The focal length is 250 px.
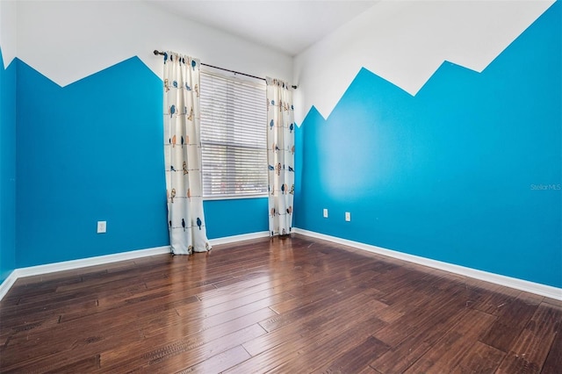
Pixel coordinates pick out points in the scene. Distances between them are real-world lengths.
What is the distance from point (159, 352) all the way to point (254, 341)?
0.45 metres

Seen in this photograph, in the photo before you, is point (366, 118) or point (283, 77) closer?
point (366, 118)

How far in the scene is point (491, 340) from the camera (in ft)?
4.20

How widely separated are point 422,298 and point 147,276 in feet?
7.12

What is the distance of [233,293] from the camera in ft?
6.03

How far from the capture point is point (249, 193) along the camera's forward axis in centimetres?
353

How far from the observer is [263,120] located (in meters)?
3.67

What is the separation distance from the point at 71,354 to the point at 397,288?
6.58ft

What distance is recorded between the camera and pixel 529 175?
183 cm

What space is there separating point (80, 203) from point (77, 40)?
5.05 feet

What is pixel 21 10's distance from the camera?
215 cm

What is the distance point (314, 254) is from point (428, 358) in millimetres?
1673

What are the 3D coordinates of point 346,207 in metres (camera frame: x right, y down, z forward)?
(0.83, 0.26, 3.19)

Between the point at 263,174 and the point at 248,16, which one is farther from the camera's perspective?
the point at 263,174

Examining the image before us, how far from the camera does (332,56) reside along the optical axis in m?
3.35

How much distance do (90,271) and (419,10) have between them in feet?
12.9

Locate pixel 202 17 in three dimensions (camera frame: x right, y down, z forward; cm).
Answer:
(-92, -200, 295)

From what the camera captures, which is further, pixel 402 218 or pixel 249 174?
pixel 249 174

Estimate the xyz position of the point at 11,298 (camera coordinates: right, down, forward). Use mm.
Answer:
(-1880, 776, 1752)

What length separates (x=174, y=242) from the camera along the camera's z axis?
2820 mm

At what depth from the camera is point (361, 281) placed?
204 centimetres

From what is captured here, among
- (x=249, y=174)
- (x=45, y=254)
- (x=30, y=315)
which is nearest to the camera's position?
(x=30, y=315)

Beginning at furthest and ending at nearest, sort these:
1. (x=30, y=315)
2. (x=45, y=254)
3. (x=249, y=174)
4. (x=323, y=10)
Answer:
(x=249, y=174) > (x=323, y=10) > (x=45, y=254) > (x=30, y=315)
